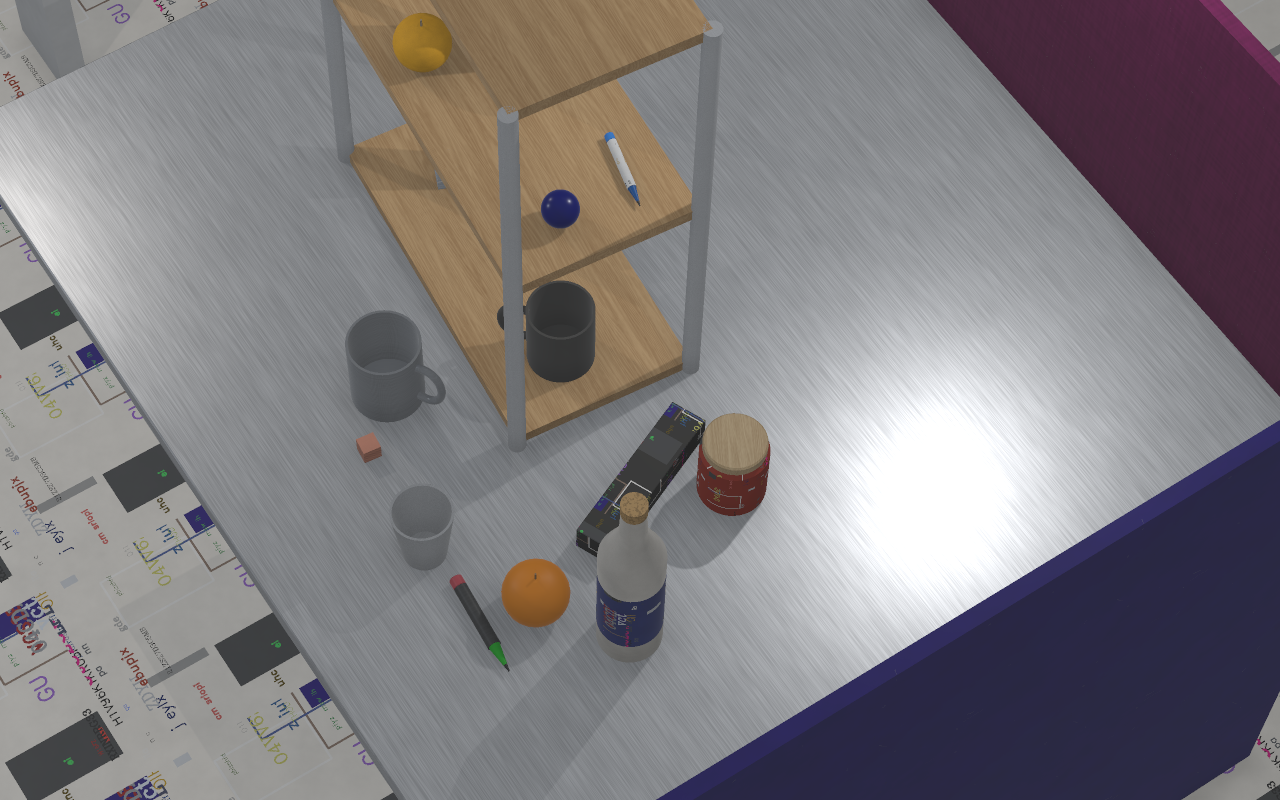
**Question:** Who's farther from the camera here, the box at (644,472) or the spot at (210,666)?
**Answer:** The spot at (210,666).

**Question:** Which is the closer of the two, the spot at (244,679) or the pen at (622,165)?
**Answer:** The pen at (622,165).

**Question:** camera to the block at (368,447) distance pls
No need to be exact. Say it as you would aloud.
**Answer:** Three hundred fifty-one centimetres.

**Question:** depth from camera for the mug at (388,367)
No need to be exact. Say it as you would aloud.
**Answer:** Three hundred fifty-nine centimetres.

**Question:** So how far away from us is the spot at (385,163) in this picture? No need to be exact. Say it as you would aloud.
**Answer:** Three hundred seventy-two centimetres.

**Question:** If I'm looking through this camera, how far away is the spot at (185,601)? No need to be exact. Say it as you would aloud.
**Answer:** Four hundred twenty-nine centimetres.

